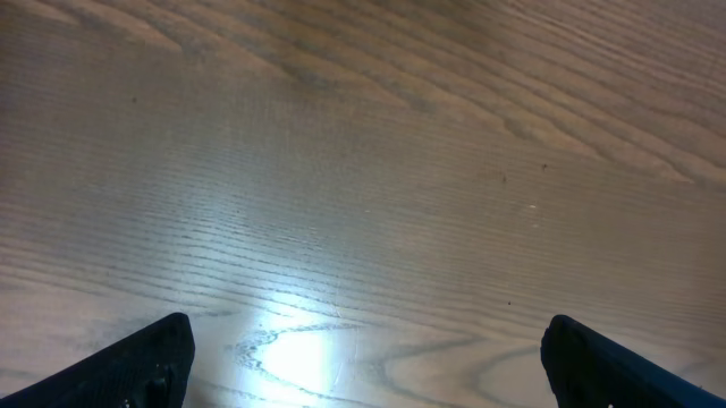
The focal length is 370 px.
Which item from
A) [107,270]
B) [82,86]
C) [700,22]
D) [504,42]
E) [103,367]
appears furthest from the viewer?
[700,22]

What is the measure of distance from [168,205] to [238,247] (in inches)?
2.23

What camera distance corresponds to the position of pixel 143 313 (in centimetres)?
27.2

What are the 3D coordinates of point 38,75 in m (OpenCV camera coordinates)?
(-0.203, -0.081, 0.226)

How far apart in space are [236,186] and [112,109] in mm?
91

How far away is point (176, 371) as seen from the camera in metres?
0.090

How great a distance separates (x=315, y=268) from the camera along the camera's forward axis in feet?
0.955

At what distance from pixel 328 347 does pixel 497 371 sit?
169mm

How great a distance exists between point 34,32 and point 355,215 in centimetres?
23.3

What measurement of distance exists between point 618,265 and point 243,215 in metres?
0.348

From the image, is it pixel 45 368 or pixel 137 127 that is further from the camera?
pixel 45 368

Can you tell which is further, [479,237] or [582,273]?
[582,273]

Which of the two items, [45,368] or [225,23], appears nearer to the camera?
[225,23]

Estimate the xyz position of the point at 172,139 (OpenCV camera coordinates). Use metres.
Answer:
(-0.131, -0.044, 0.250)

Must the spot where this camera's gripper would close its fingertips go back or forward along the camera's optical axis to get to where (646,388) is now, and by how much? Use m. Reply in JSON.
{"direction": "back", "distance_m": 0.032}

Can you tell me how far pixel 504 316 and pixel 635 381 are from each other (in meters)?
0.294

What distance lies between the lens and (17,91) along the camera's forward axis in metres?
0.226

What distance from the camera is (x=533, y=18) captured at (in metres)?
0.281

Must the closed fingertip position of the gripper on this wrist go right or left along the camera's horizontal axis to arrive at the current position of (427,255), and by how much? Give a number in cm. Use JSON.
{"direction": "right", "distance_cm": 5.2}

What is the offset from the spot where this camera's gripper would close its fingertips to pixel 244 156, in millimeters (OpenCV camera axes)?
(-85, -68, 166)

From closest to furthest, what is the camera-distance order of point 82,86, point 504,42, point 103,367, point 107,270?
point 103,367
point 82,86
point 107,270
point 504,42

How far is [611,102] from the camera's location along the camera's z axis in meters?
0.311

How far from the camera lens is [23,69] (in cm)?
22.4

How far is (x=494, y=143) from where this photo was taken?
0.976ft

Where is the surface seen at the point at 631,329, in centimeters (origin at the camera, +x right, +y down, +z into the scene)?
(27.3, 12.8, 37.4)

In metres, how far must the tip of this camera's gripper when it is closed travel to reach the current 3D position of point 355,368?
0.250

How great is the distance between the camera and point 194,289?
0.904 feet
